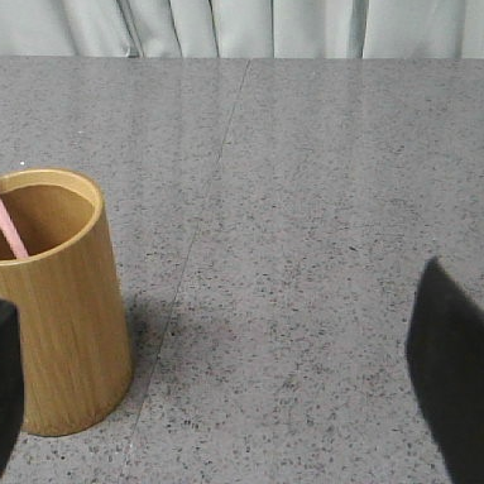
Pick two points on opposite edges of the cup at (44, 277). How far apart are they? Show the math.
Physical size ≈ 15.0 cm
Endpoints: (5, 174), (99, 420)
Size in pixels = sqrt((99 - 5)^2 + (420 - 174)^2) = 263 px
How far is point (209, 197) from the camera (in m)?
0.542
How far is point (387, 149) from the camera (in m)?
0.586
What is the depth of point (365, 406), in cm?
35.9
